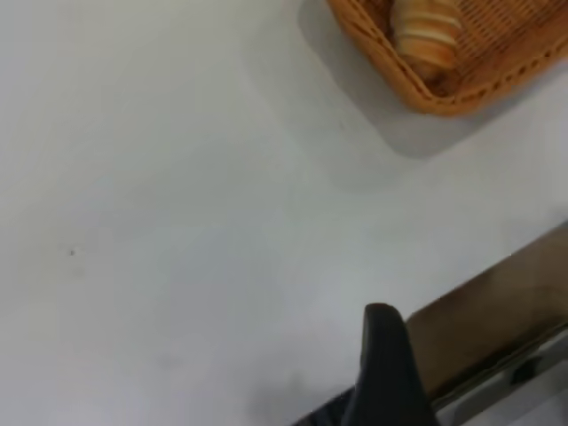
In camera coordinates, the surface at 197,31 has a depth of 21.0 inches.
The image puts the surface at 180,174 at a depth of 19.8 inches.
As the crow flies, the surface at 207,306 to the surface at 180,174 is 4.9 inches.
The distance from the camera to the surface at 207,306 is 18.6 inches.
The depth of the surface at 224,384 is 18.1 inches.
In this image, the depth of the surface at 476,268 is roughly 18.7 inches.
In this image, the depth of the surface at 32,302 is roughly 18.9 inches.
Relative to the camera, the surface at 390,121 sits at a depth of 20.0 inches.
